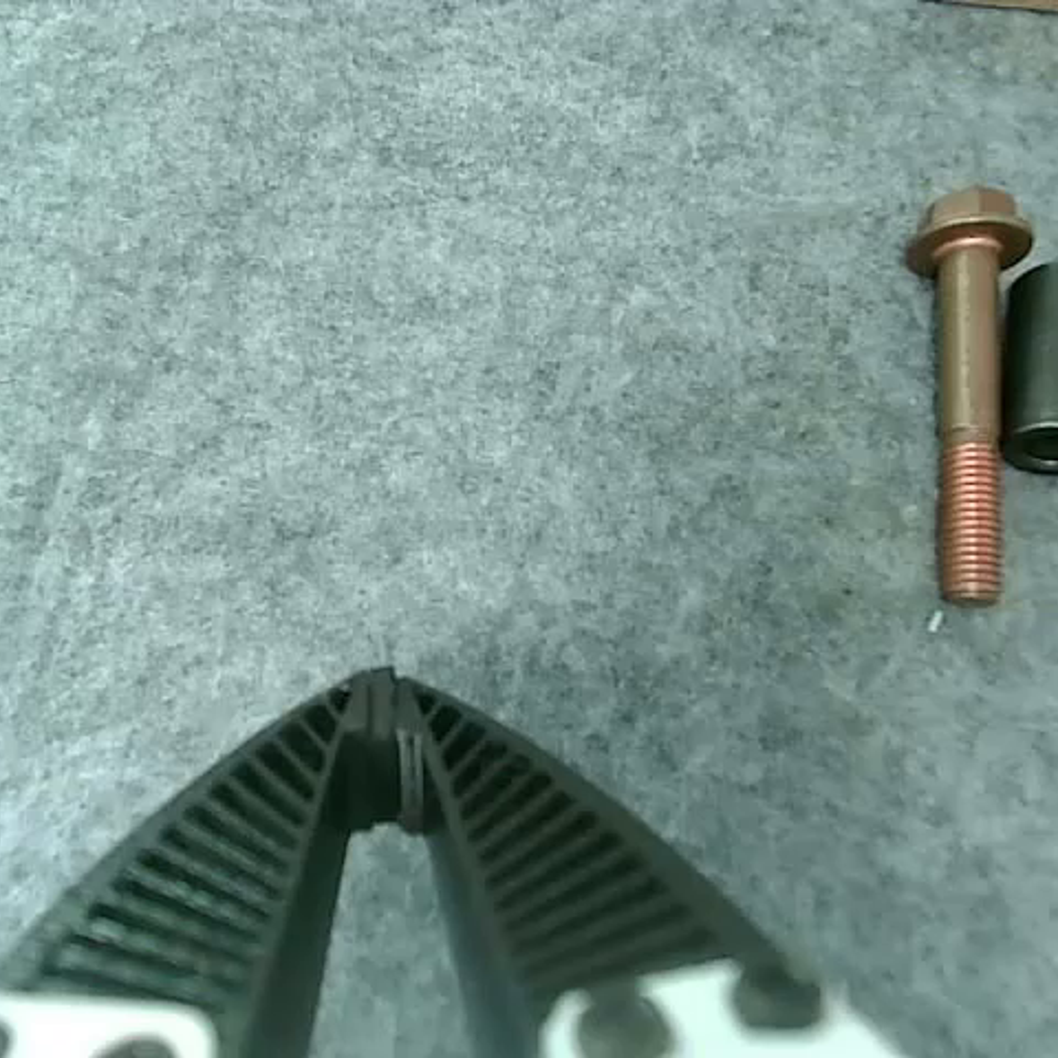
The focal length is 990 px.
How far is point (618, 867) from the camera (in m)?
0.09
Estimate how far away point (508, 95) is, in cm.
20.1
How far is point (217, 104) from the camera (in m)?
0.20
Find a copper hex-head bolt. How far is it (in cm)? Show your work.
Pixel: (975, 236)
Edges: (939, 583), (975, 188)
Size in pixels = √((975 - 939)² + (583 - 188)²) = 397 px
Physical size ≈ 7.2 cm
Depth = focal length × physical size / size in pixels = 990 × 7.2 / 397 = 18.0 cm
